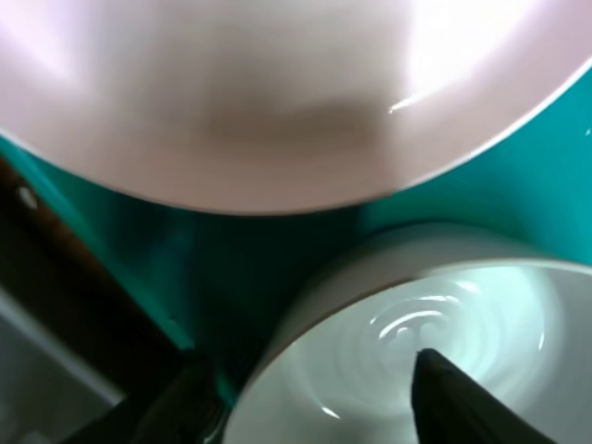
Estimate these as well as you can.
Find the real distance, not the image one, between the plate at x=290, y=99 and the bowl at x=474, y=326.
about 9.4 centimeters
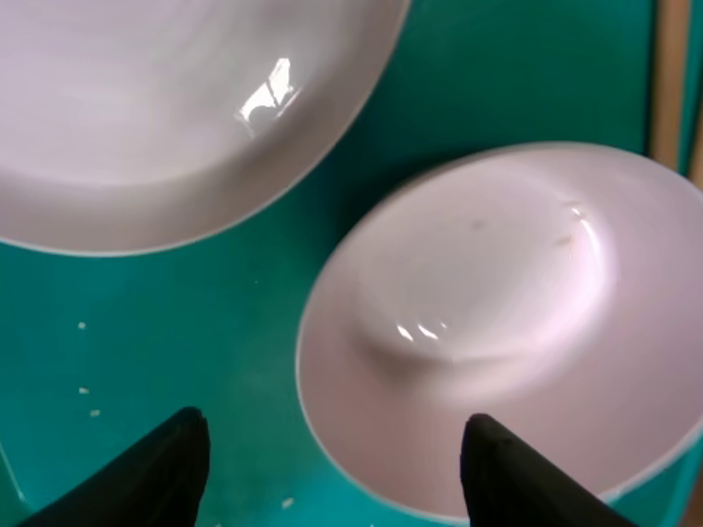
Find the real distance, not the image one, between the white bowl at x=526, y=322 and the chopsticks at x=670, y=73.
about 9.1 centimeters
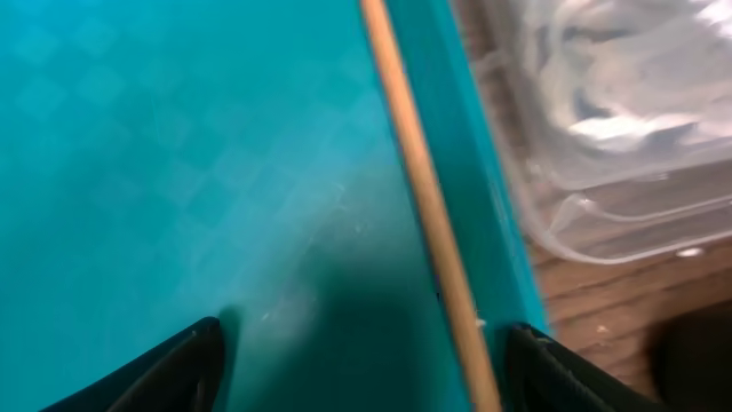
Find the real distance, not the image one, between the point at x=214, y=258 and the thin wooden chopstick at x=423, y=196.
about 6.4 centimeters
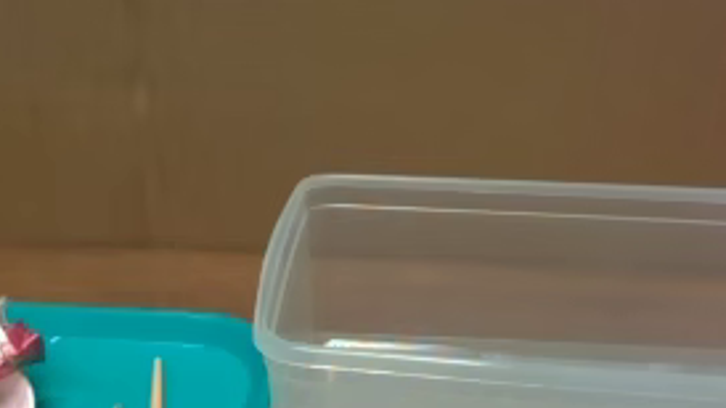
Find the real distance, not the image one, between the point at x=231, y=154 and the point at x=56, y=184.
about 13.2 centimeters
